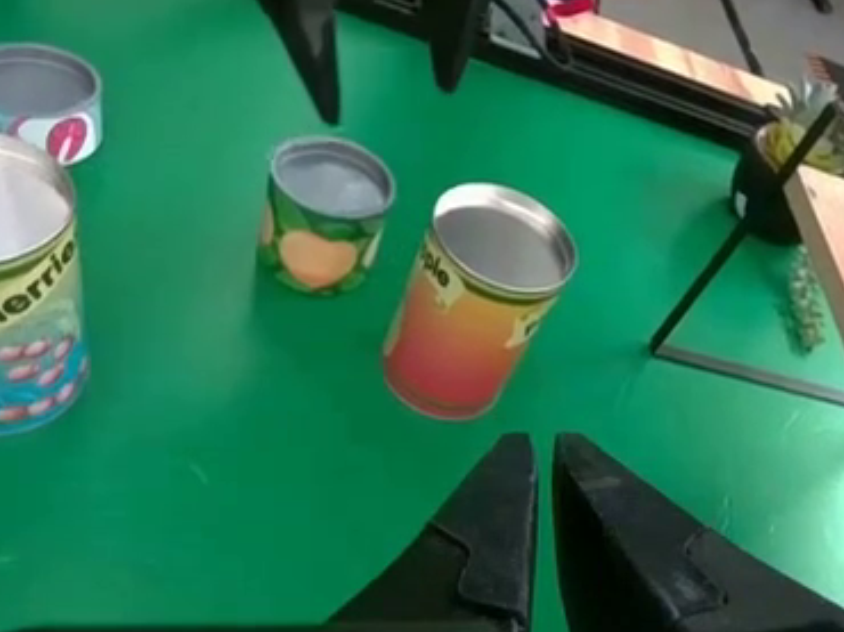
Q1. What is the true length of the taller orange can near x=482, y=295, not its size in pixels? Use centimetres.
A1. About 11.9 cm

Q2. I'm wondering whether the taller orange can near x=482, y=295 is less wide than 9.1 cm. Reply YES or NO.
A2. YES

